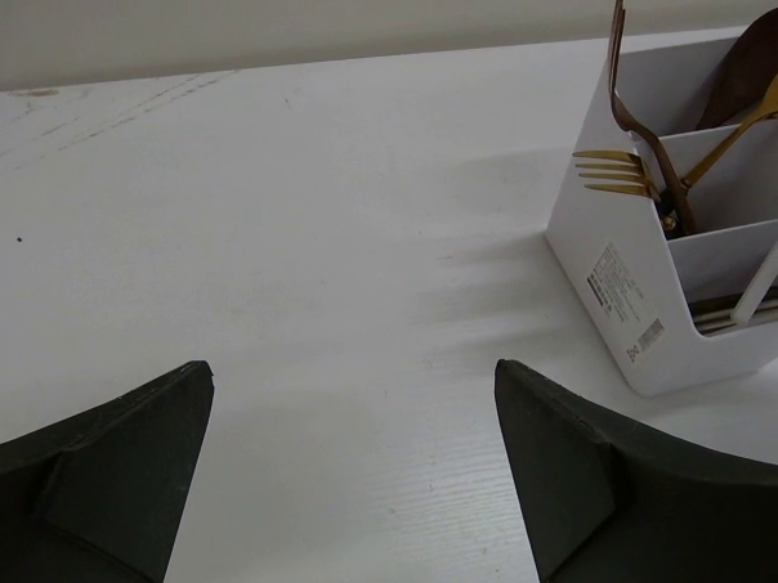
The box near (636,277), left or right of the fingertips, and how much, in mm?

Right: 153 millimeters.

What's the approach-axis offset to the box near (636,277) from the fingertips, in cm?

10.8 centimeters.

